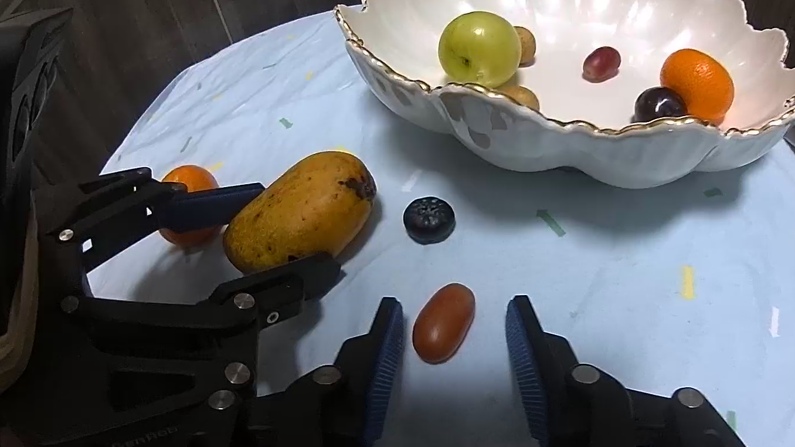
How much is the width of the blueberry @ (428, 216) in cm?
2
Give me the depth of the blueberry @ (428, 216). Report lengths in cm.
15
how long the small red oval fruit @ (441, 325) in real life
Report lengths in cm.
3
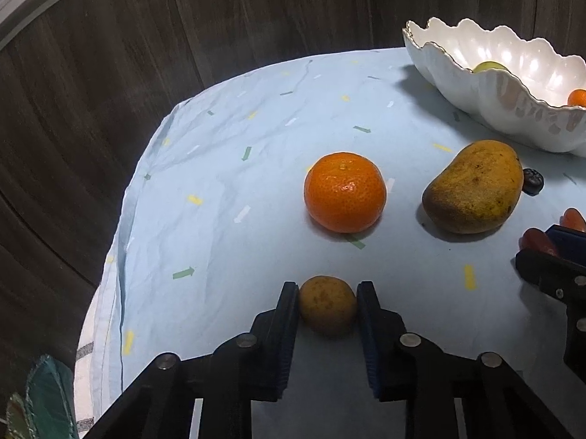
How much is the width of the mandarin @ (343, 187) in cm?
4
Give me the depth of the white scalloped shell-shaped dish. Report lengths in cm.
13
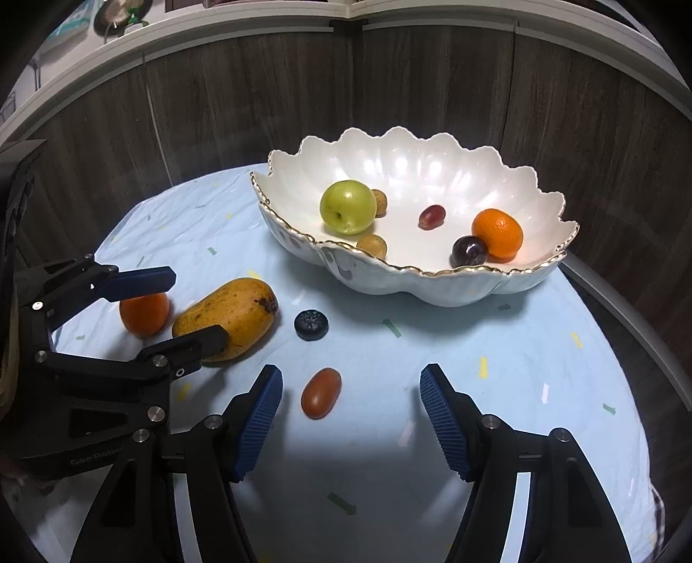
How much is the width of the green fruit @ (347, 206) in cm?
5
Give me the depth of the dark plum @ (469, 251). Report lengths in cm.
18
